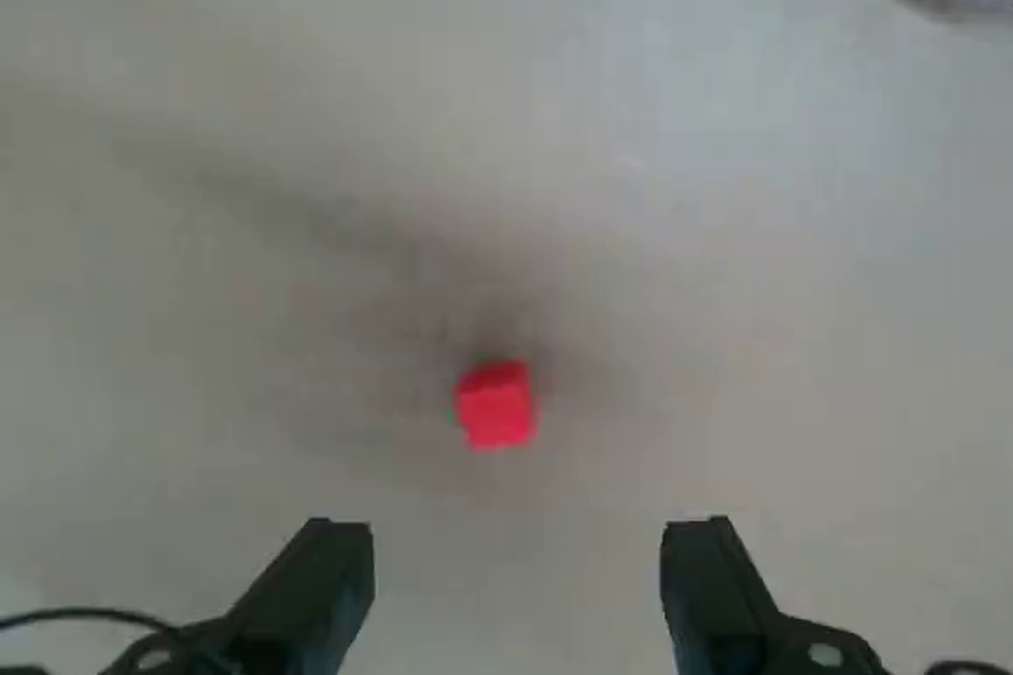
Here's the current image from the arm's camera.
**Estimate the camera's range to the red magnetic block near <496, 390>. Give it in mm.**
353

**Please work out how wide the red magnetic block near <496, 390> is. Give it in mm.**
38

